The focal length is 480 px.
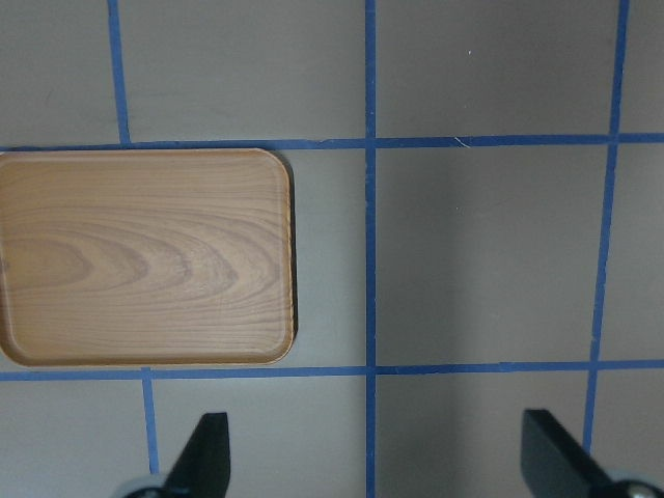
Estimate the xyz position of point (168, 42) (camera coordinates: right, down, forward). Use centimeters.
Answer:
(-16.0, -19.7, 45.8)

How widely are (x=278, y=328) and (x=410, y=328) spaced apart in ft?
0.460

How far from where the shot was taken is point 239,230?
1.608 ft

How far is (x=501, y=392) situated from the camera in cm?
52.7

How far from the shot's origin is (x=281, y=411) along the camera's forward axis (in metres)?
0.528

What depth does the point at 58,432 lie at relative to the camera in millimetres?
529

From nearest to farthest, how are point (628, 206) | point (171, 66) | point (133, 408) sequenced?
point (171, 66) < point (628, 206) < point (133, 408)

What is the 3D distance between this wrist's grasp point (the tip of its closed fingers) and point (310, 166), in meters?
0.351

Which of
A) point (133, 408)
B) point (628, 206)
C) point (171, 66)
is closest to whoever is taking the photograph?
point (171, 66)

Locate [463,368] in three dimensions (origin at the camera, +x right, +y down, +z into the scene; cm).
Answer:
(13.8, 13.1, 52.2)

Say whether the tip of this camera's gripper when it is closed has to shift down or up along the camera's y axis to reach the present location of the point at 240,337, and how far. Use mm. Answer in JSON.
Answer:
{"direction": "down", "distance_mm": 37}

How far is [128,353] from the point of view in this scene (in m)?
0.513

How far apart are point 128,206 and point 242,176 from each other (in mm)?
120

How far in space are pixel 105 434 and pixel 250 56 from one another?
1.419ft

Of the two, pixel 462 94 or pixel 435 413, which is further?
pixel 435 413

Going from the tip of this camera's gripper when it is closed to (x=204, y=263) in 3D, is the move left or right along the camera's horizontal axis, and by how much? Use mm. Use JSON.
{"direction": "left", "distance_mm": 148}

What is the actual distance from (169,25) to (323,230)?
0.245 m

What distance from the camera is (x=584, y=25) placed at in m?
0.459

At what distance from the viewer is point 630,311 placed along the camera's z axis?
512 millimetres

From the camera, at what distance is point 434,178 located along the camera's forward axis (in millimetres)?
484

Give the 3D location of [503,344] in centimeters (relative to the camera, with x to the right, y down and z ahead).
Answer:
(18.0, 10.5, 51.7)

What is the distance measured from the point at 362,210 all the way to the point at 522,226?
0.544 feet

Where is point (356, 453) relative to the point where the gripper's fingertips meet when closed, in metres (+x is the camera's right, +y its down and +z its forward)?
(0.010, 0.173, 0.378)

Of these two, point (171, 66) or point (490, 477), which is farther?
point (490, 477)

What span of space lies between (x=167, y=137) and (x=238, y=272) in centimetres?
15.1

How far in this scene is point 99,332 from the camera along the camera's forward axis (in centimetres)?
50.8

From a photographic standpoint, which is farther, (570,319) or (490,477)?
(490,477)
